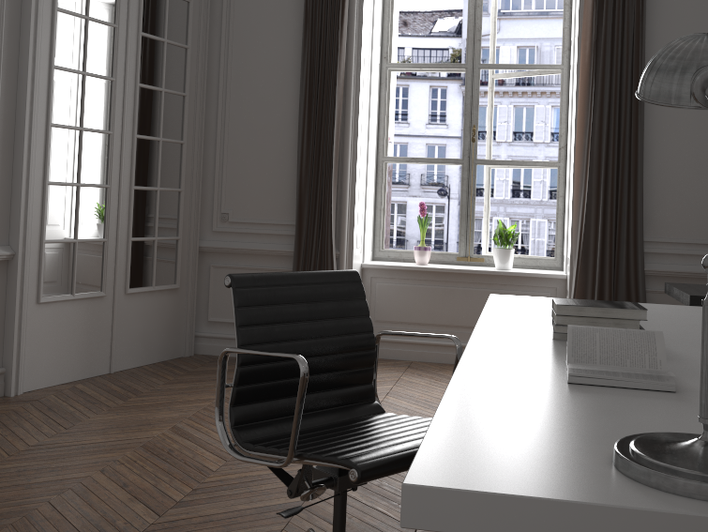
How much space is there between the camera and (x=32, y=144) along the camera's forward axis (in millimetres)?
4586

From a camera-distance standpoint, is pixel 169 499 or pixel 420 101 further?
pixel 420 101

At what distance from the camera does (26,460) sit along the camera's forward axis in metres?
3.59

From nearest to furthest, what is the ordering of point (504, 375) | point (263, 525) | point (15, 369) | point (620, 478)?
1. point (620, 478)
2. point (504, 375)
3. point (263, 525)
4. point (15, 369)

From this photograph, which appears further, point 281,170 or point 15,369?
point 281,170

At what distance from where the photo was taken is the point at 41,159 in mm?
4682

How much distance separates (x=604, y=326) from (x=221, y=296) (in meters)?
3.99

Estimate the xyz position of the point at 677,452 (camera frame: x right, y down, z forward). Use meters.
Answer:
(0.47, 0.27, 1.22)

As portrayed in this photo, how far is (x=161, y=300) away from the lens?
18.7ft

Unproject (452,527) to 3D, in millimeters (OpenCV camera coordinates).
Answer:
(131, 345, 1139)

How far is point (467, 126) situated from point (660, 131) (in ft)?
4.83

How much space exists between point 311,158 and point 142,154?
1146mm

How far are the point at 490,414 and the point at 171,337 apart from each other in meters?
4.54

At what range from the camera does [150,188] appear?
5.48 meters

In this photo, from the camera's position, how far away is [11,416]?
14.0ft

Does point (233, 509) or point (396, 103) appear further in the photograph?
point (396, 103)

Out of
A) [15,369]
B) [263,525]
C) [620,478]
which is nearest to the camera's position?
[620,478]

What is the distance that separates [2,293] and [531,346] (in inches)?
131

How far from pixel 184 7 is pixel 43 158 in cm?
161

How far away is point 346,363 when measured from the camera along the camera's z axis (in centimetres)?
245

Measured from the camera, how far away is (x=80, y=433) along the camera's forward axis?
4.00 m

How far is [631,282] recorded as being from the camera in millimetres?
5344

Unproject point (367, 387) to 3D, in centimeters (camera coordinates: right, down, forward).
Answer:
(4, 36, 253)
